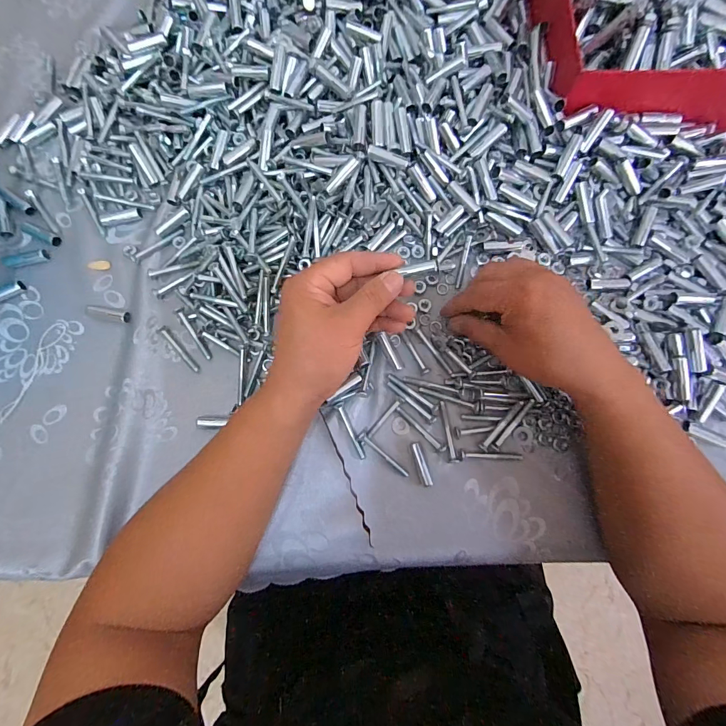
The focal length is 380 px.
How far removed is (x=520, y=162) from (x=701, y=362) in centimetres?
24.8

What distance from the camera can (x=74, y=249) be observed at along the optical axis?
1.261ft

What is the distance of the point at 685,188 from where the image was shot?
1.195 feet

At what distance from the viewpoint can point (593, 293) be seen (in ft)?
1.205

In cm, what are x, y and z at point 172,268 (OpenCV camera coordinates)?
(-18.9, -9.4, 37.3)

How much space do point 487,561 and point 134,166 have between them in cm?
51.5

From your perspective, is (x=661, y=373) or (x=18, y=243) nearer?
(x=661, y=373)

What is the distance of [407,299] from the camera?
36.5 cm

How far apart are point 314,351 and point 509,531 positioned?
0.237m

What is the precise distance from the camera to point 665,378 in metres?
0.340

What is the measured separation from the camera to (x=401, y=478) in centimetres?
34.1

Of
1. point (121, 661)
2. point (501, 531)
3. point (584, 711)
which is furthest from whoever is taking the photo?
point (584, 711)

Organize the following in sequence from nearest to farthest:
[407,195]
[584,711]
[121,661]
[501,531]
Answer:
[121,661], [501,531], [407,195], [584,711]

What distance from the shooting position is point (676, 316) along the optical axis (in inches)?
13.86

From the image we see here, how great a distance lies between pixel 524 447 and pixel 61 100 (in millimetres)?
601

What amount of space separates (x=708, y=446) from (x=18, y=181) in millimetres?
722

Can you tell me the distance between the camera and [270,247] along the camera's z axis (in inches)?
14.10

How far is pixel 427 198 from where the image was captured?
370 millimetres

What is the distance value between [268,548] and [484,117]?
45.3cm

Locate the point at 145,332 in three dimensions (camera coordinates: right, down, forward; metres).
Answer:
(-0.209, -0.030, 0.362)

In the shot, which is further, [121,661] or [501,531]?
[501,531]

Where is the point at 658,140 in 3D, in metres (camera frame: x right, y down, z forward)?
(0.288, -0.216, 0.366)
